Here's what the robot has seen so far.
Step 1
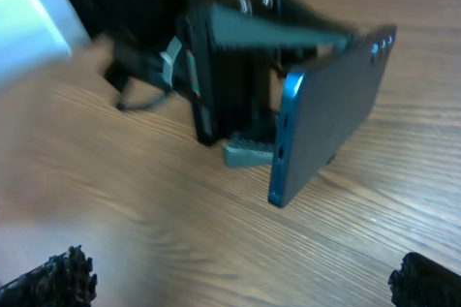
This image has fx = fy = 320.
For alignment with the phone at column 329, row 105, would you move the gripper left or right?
Right, as far as I can tell.
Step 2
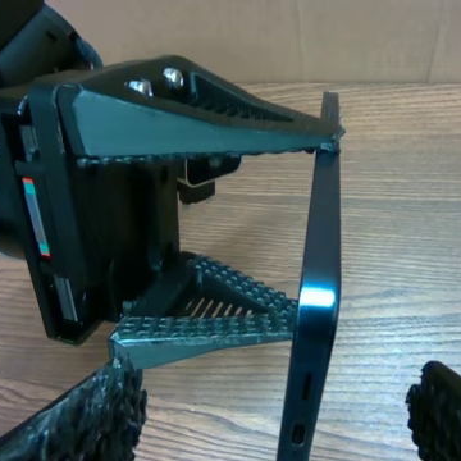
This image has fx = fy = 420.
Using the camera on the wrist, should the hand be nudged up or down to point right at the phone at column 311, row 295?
The gripper should go up.
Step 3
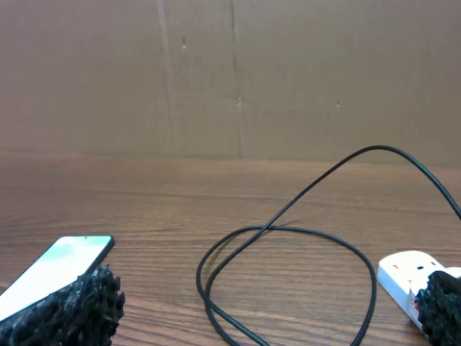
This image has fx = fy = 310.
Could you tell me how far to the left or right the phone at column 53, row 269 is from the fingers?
10.1 inches left to line up with the phone at column 53, row 269.
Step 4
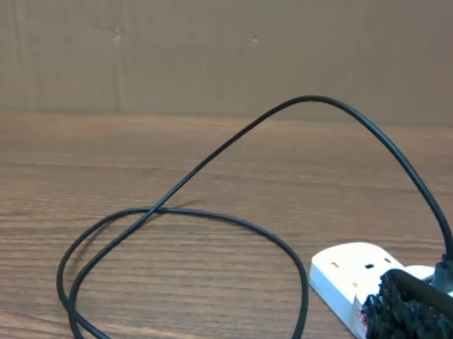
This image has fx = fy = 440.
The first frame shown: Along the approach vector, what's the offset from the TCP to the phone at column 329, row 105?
The phone at column 329, row 105 is 3.4 inches ahead.
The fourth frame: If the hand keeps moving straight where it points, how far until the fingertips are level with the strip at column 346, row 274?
About 6.8 inches along the axis.
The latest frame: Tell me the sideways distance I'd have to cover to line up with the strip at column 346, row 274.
Roughly 5.1 inches right.
